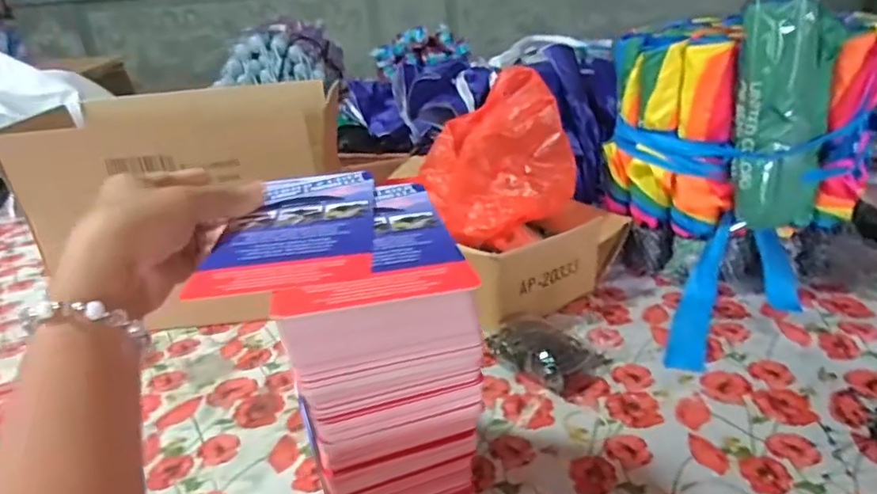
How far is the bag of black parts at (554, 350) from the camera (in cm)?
61.6
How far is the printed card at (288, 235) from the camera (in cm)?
34.2
